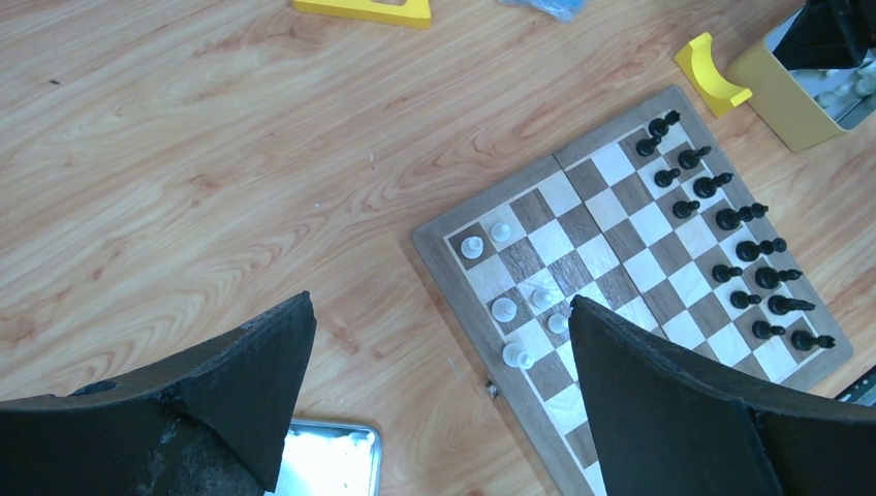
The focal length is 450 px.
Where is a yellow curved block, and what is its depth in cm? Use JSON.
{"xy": [725, 95], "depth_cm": 42.1}
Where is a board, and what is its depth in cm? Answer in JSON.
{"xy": [600, 245], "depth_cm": 38.1}
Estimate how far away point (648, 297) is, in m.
0.377
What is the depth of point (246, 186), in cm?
38.7
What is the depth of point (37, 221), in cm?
36.8
